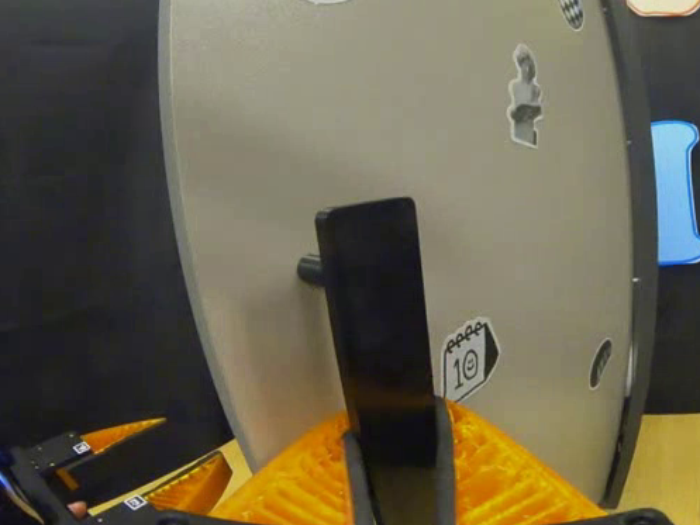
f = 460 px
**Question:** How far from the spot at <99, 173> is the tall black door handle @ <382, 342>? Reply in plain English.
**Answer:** Straight-line distance, the tall black door handle @ <382, 342> to the spot at <99, 173>: 55.9 cm.

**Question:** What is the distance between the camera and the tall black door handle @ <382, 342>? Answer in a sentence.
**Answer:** The tall black door handle @ <382, 342> lies at roughly 11.2 cm from the camera.

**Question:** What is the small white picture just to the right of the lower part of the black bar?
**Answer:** It is a sticker of a calendar page with the number 10 on it.

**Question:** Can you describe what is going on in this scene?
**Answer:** Orange gripper fingers are at a flat black bar that stands out from a greyish-beige panel on a dark post. The panel has several stickers on it, and there is a dark backdrop behind it with a light wooden surface below. Another pair of orange-tipped gripper fingers is visible at the lower left.

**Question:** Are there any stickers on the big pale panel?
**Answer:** Yes, there are several stickers on it.

